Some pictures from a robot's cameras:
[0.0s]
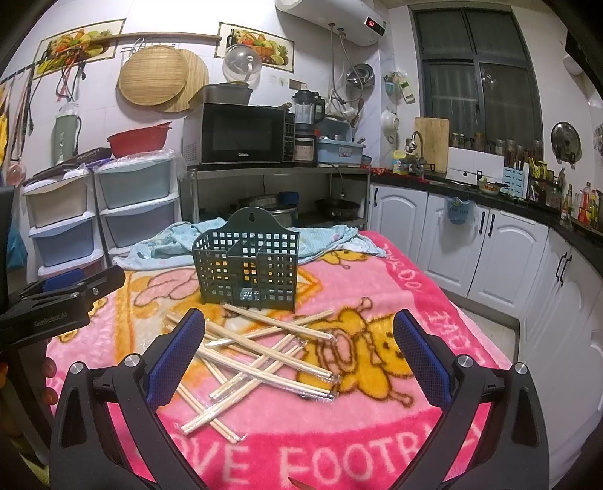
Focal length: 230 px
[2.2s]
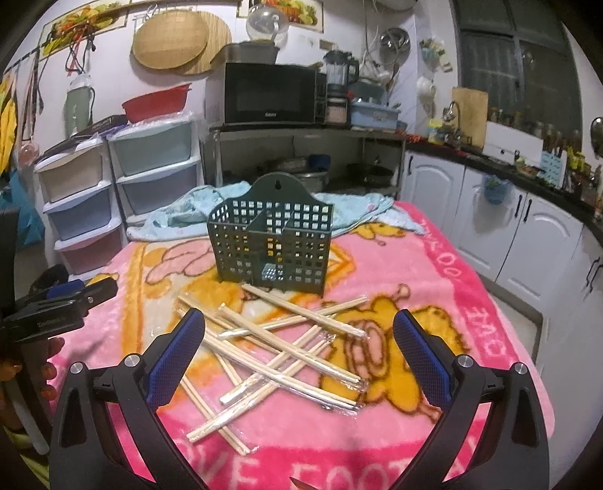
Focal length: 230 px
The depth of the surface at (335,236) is fifty-one centimetres.
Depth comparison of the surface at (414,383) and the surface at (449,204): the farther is the surface at (449,204).
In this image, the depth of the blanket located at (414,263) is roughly forty-one centimetres.
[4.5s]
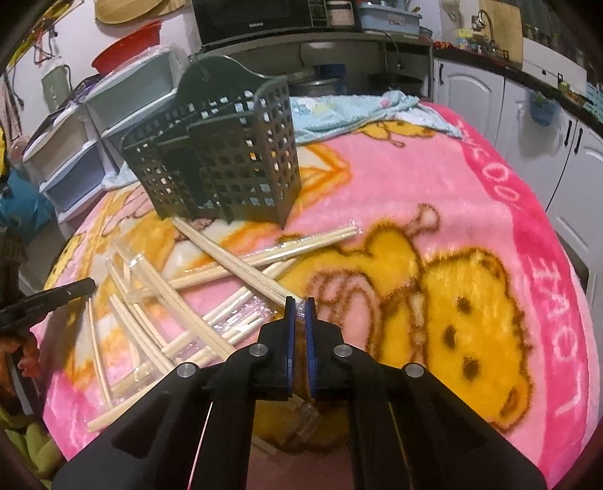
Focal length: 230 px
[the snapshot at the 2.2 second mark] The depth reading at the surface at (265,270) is thirty-seven centimetres.
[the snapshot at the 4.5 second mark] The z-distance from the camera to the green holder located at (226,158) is seventeen centimetres.
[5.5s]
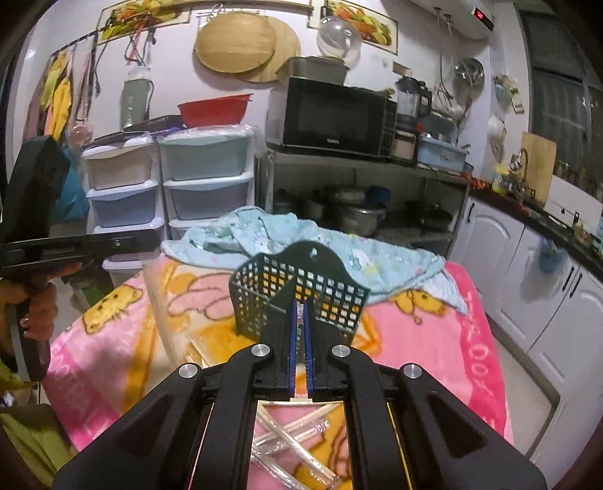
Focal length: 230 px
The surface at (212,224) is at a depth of sixty-five centimetres.
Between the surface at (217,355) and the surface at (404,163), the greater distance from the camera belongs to the surface at (404,163).
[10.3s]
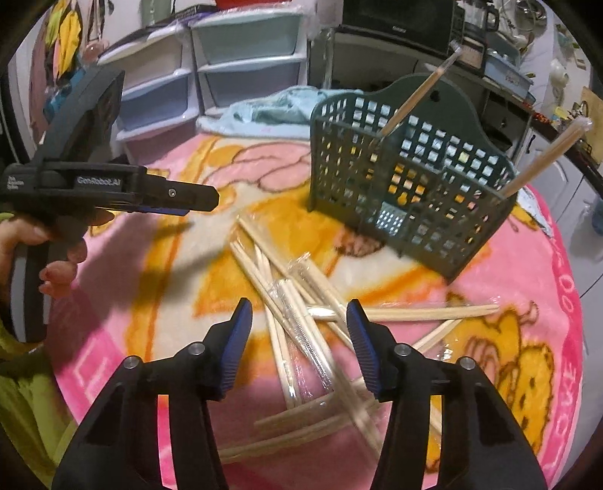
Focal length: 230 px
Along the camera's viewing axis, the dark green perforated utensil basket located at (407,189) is seventeen centimetres out.
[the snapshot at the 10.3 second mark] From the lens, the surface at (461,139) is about sixteen centimetres away.
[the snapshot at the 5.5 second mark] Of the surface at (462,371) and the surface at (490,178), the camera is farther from the surface at (490,178).
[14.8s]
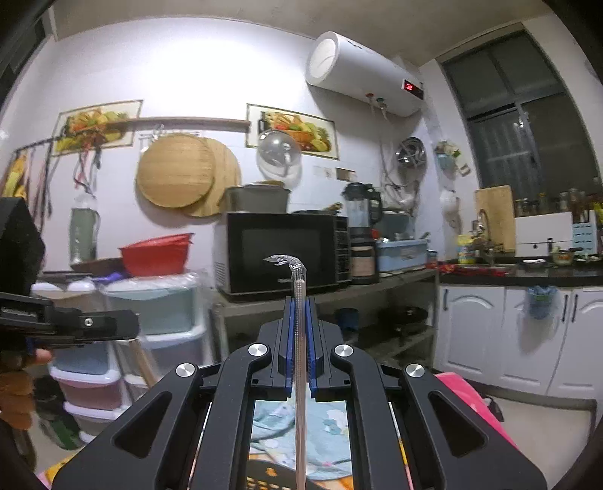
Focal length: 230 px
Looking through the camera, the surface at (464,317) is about one hundred one centimetres away.
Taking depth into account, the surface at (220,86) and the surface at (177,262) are one hundred two centimetres apart.
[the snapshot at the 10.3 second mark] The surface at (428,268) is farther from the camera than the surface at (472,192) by seven centimetres.
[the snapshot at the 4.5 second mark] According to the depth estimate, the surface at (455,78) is seventy-five centimetres from the camera.
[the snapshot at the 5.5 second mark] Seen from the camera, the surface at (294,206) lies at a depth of one hundred twelve centimetres.
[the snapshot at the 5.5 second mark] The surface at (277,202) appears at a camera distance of one hundred seven centimetres.
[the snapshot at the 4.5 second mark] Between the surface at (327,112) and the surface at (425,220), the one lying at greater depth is the surface at (327,112).
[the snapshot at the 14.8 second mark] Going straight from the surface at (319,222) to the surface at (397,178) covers one hundred eleven centimetres.
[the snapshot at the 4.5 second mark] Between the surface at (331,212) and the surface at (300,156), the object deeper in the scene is the surface at (300,156).
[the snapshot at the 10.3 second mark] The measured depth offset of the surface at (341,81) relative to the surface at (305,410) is seventy-two centimetres.
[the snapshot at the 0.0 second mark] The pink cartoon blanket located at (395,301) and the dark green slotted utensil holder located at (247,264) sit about twenty-eight centimetres from each other.
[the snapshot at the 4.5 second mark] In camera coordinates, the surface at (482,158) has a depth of twenty-four centimetres.
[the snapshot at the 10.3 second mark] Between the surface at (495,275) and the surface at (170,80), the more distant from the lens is the surface at (170,80).
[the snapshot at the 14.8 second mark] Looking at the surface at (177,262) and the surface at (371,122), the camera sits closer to the surface at (177,262).
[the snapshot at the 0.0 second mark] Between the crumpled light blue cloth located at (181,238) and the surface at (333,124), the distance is one hundred twenty-nine centimetres.
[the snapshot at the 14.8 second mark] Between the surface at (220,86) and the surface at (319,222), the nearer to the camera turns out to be the surface at (319,222).
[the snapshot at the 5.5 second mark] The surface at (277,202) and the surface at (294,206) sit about nine centimetres from each other.
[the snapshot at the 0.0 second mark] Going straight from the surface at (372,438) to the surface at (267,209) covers one hundred eight centimetres.
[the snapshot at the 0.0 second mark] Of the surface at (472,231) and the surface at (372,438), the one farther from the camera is the surface at (472,231).
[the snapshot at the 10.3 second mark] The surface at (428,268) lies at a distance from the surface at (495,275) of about ten centimetres.
